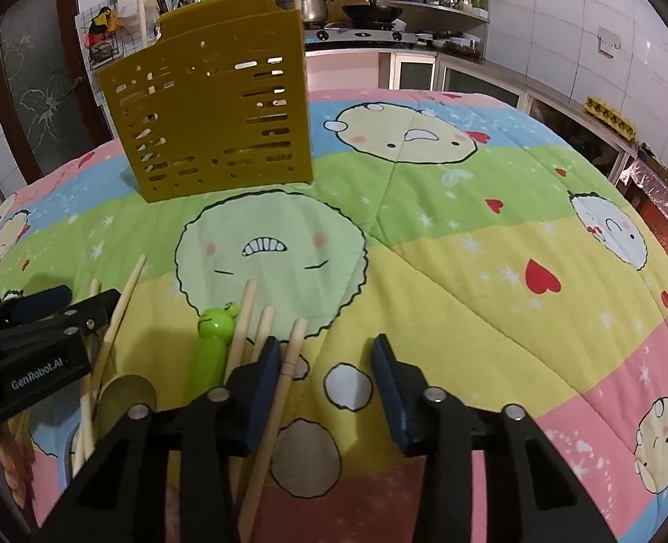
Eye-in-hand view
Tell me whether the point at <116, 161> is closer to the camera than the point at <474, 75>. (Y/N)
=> Y
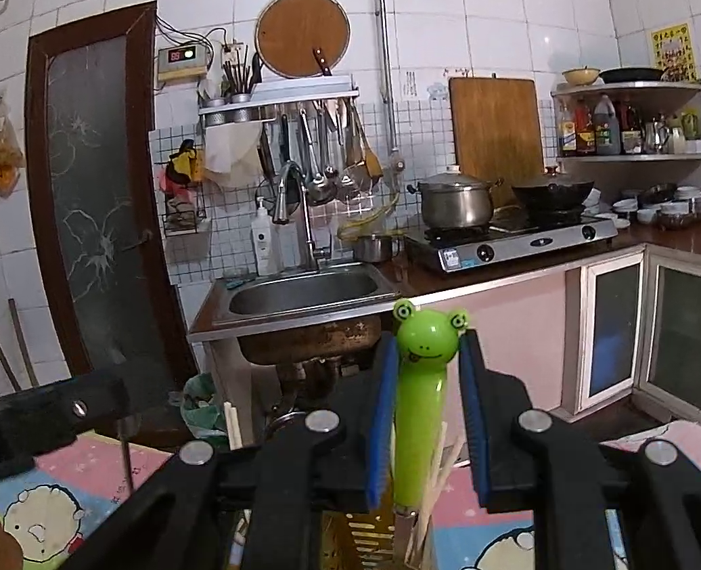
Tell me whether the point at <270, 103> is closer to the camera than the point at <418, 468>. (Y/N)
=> N
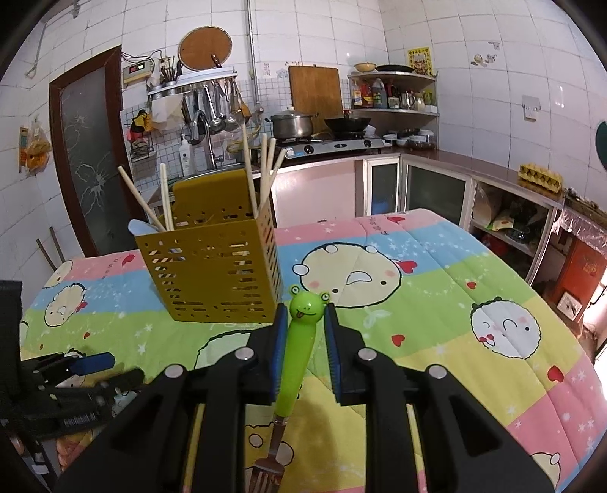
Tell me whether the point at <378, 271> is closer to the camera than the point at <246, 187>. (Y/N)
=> N
